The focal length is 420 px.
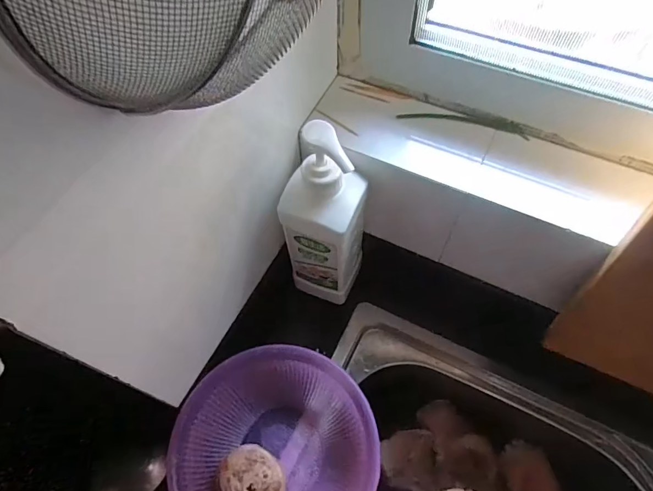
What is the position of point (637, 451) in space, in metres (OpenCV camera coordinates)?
(0.346, 0.229, 0.465)

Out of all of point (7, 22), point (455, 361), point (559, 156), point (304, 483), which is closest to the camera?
point (7, 22)

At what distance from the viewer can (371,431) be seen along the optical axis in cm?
42.4

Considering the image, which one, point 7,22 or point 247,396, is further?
point 247,396

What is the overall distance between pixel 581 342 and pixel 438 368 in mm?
185

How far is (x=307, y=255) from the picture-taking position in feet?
1.563

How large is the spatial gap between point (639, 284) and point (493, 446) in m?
0.341

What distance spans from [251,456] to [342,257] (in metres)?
0.233

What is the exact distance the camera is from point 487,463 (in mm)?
583

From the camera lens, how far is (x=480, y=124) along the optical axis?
430 millimetres

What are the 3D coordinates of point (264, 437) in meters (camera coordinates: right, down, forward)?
(-0.073, 0.223, 0.486)

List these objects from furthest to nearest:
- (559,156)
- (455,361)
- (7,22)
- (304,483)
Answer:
(455,361) > (304,483) > (559,156) > (7,22)

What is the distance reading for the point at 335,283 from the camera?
0.511 m

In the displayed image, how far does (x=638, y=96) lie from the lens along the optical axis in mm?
355

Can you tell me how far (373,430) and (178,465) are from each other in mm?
200

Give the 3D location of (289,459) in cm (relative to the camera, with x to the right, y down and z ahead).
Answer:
(-4.2, 24.7, 48.4)

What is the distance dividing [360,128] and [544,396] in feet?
1.270

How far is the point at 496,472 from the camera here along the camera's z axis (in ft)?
1.895

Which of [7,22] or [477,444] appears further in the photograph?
[477,444]

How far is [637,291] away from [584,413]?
0.663 ft

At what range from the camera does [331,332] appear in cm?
57.1

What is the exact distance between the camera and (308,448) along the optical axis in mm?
491

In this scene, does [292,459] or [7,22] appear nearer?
[7,22]
